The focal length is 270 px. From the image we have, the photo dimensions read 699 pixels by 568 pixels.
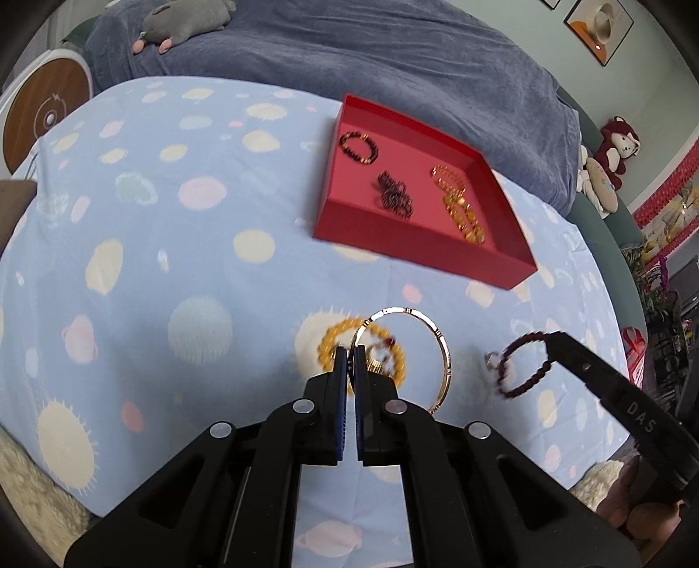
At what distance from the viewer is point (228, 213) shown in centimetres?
20.7

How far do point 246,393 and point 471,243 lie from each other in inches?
8.28

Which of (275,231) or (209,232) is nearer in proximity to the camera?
(209,232)

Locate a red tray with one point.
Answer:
(415, 245)

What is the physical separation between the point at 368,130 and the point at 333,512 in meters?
0.44

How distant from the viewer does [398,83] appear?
28.05 inches

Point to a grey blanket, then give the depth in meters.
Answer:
[350, 53], 0.761 meters

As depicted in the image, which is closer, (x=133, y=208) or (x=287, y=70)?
(x=133, y=208)

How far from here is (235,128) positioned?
269 millimetres

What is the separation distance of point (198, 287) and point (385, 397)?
0.498 ft

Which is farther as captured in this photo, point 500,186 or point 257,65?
point 257,65

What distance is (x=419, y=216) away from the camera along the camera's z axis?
0.947 ft

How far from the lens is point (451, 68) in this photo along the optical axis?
834mm

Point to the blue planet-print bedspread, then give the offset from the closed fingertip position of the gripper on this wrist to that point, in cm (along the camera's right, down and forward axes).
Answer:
(175,245), offset (-13.6, -6.5, 4.6)

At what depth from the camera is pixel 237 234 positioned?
200 mm

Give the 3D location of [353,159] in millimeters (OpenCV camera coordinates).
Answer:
(4, -151, 301)

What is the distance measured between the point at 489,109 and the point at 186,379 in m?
1.37

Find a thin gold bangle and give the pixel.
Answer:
(441, 345)

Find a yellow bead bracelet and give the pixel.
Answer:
[334,341]

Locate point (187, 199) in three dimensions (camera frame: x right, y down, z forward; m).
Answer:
(-0.145, -0.076, 0.200)

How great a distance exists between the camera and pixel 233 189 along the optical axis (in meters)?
0.22

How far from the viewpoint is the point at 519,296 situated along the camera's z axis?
28.7 centimetres

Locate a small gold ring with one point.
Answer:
(492, 361)
